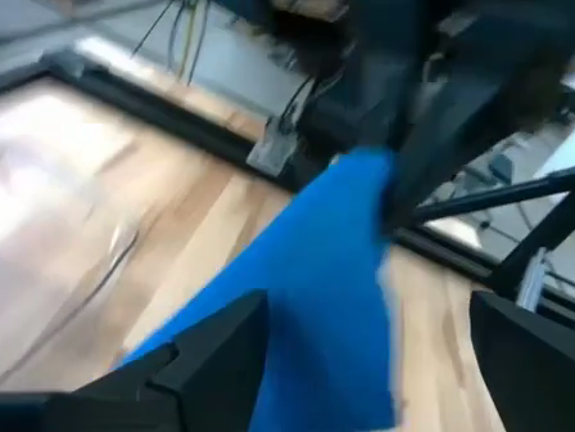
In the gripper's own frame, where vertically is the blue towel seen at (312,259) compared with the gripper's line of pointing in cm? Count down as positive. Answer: -1
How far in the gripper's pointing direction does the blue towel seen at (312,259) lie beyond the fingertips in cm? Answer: 1
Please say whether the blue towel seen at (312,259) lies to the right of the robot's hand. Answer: No.
